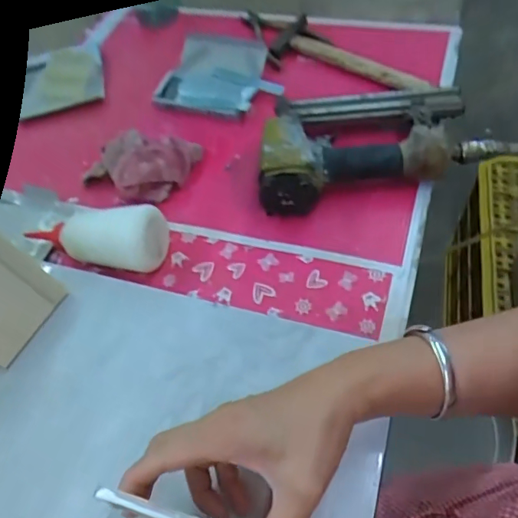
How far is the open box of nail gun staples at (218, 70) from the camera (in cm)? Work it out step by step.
Edges: (164, 75), (283, 93)
Physical size ≈ 15.9 cm
Size in the image = √((283 − 164)² + (93 − 75)²) = 120 px
Focal length ≈ 490 px
Depth = focal length × physical size / size in the image = 490 × 15.9 / 120 = 64.9 cm
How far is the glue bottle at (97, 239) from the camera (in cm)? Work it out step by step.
Edges: (24, 235), (169, 235)
Physical size ≈ 14.7 cm
Size in the image = 169 − 24 = 145 px
Depth = focal length × physical size / size in the image = 490 × 14.7 / 145 = 49.7 cm
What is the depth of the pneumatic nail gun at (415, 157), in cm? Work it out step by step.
Edges: (259, 160), (517, 144)
Physical size ≈ 28.6 cm
Size in the image = √((517 − 259)² + (160 − 144)²) = 258 px
Depth = focal length × physical size / size in the image = 490 × 28.6 / 258 = 54.3 cm
